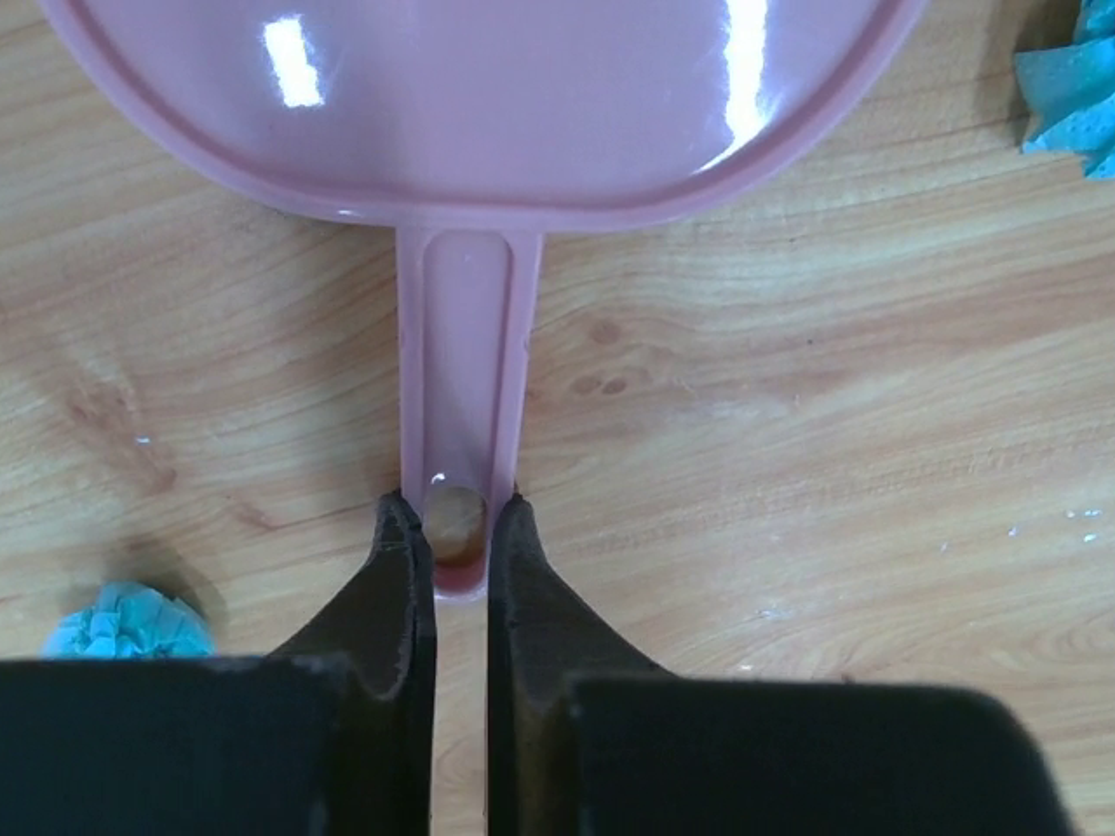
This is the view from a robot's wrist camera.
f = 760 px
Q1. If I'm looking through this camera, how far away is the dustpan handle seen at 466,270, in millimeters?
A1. Depth: 123 millimeters.

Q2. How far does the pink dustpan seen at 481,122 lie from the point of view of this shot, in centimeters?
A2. Approximately 10.9 centimeters.

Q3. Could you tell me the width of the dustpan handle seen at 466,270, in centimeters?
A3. That'd be about 2.2 centimeters.

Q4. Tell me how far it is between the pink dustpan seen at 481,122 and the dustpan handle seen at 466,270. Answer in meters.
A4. Around 0.023 meters, point to point.

